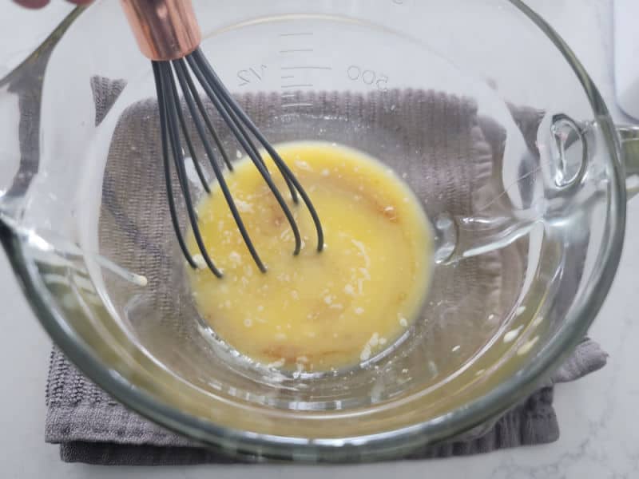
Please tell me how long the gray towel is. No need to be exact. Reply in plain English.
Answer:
Roughly 258 mm.
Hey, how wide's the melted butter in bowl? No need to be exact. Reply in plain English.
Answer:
Looks like 117 mm.
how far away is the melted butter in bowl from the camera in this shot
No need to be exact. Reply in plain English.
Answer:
Roughly 487 mm from the viewpoint.
